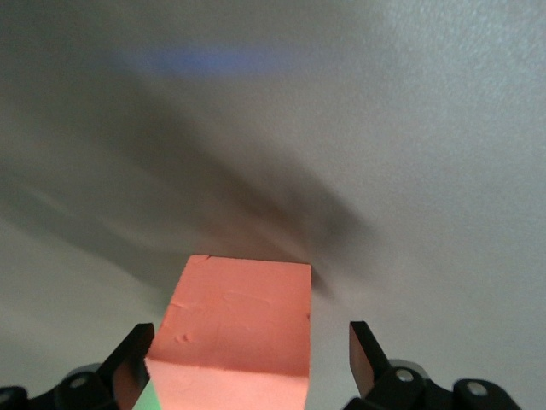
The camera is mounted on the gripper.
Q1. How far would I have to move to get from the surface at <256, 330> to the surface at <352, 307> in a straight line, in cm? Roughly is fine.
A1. ~7 cm

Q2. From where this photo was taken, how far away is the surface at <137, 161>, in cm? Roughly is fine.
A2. ~14 cm

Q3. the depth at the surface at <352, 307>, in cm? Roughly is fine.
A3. ~17 cm

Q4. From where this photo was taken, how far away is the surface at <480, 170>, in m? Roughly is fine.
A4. ~0.12 m

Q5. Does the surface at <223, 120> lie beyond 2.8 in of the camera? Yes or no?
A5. yes

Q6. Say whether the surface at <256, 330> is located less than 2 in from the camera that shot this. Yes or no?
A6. no

